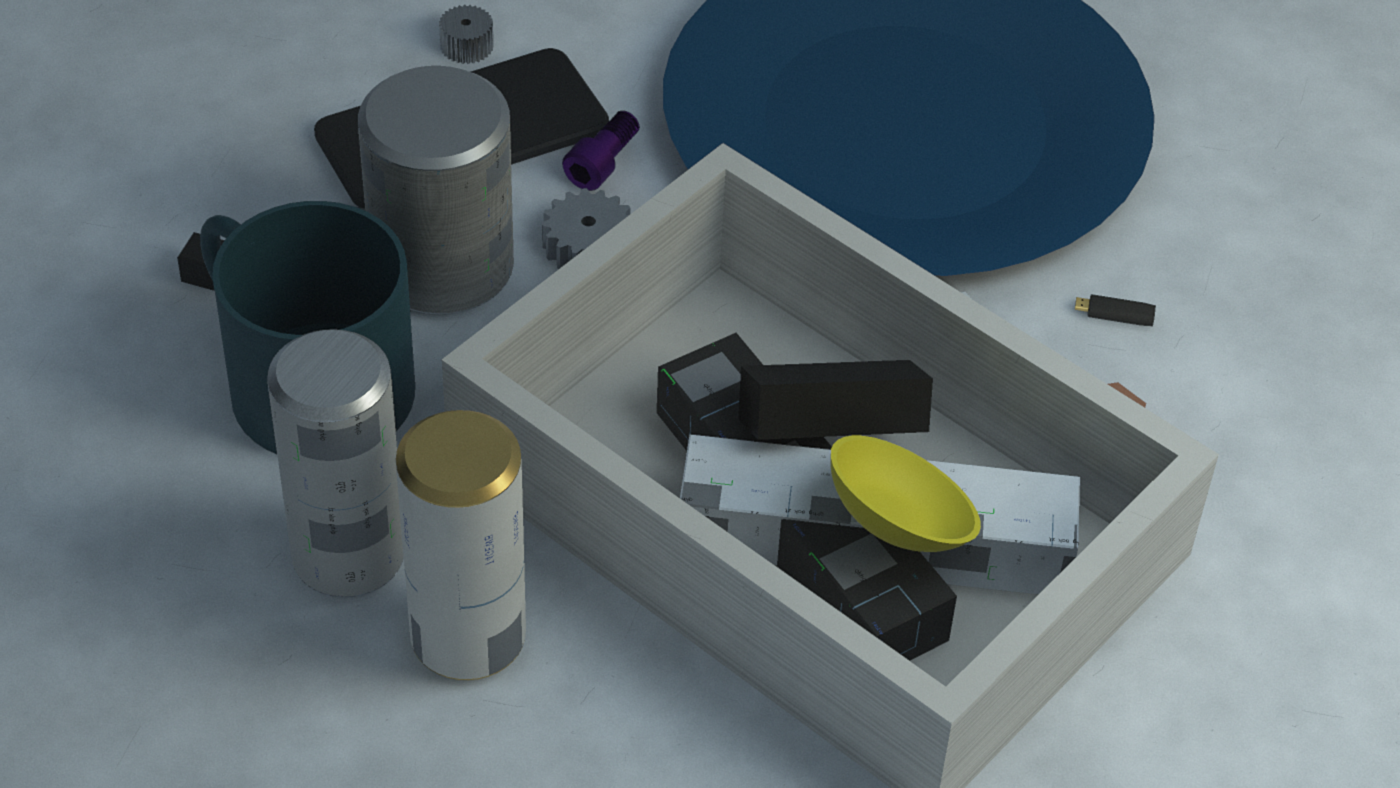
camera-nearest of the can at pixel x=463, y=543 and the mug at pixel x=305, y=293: can
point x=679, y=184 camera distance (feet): 4.3
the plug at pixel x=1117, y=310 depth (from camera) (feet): 4.5
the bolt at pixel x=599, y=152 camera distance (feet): 4.6
